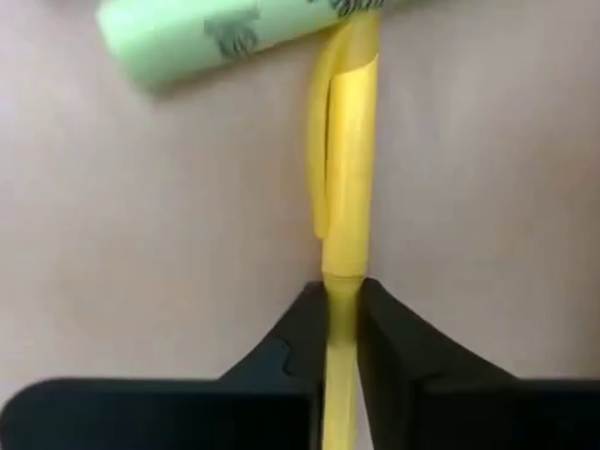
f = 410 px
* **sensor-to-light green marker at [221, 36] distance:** 8.9 centimetres.
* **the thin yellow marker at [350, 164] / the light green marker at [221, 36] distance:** 4.1 centimetres.
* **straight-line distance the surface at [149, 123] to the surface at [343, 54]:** 5.0 centimetres.
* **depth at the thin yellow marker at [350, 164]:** 9.7 centimetres.
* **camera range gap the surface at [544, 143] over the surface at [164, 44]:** 2.0 centimetres.
